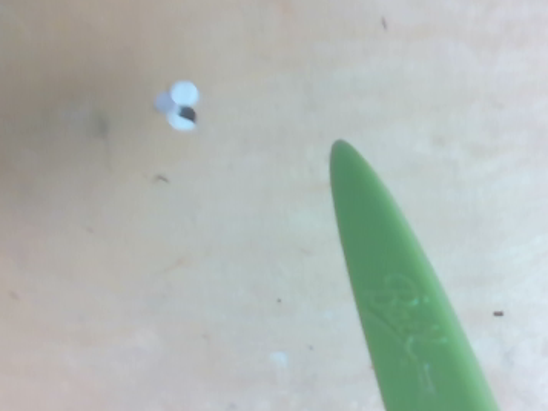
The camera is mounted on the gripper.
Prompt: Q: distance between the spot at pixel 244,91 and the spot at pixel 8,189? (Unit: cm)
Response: 8.4 centimeters

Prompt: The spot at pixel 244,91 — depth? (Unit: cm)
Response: 31.2 centimeters

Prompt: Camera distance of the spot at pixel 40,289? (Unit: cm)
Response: 31.1 centimeters

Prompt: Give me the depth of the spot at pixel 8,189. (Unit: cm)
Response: 31.1 centimeters

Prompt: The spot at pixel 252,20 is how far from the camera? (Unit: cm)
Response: 31.2 centimeters

